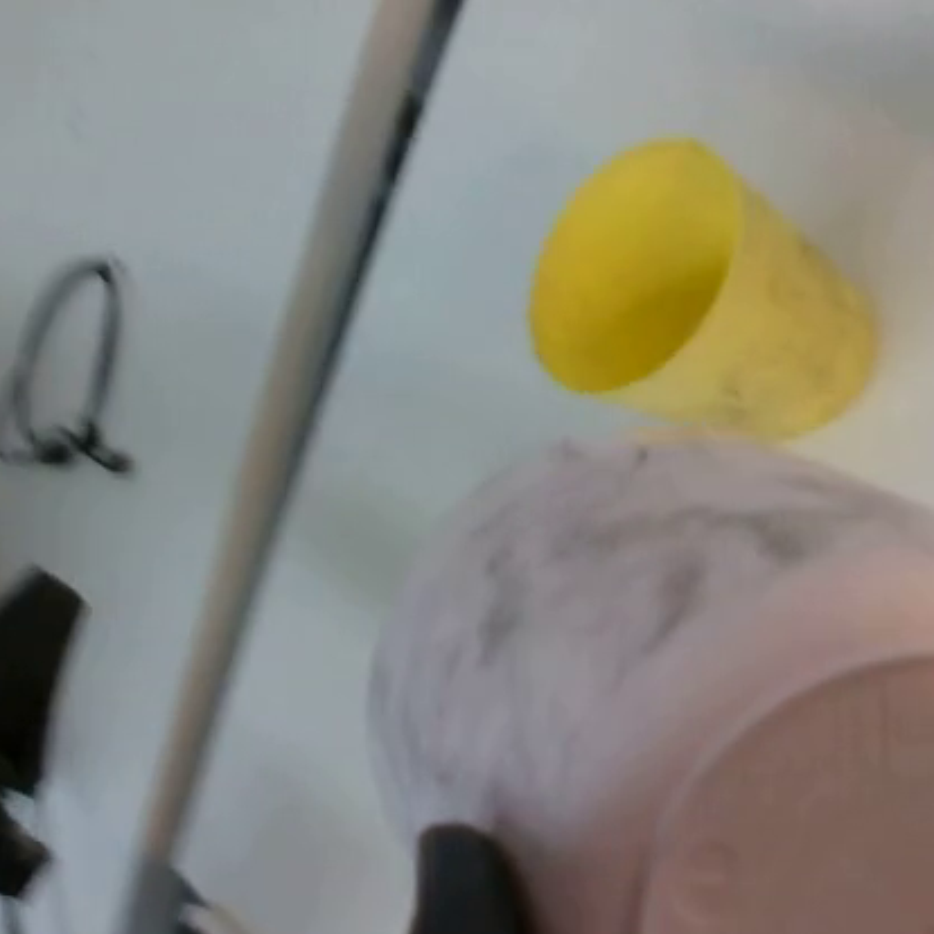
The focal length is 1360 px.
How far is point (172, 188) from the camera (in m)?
0.866
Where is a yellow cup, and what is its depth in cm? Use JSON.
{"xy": [626, 296], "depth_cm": 44.1}
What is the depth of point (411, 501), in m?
0.613
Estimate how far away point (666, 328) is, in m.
0.449
